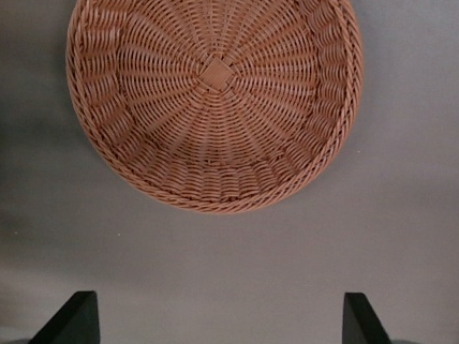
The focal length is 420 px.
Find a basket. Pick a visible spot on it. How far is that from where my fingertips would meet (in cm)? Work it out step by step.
Where the fingertips would meet: pixel (224, 298), depth ≈ 16.3 cm
Basket: pixel (215, 44), depth ≈ 44.2 cm
Ahead = object depth − fingertip depth = 44.2 − 16.3 = 27.9 cm
Right of the fingertips ≈ -3.0 cm
Down from the fingertips ≈ -18.1 cm
Straight-line distance = √(ahead² + right² + down²) = √(27.9² + (-3.0)² + (-18.1)²) = 33.4 cm
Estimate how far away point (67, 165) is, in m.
0.505
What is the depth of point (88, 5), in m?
0.395
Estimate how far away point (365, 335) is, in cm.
11.7
